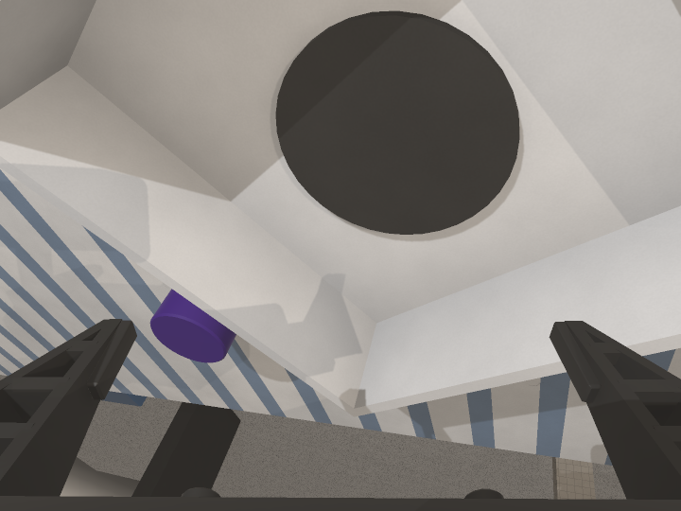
camera range gap the cylinder seen at (190, 330) over the coaster seen at (398, 123): 7.9cm
farthest of pixel (29, 42) and the bin seen at (322, 285): the bin seen at (322, 285)
shallower of pixel (365, 6) and pixel (218, 317): pixel (365, 6)
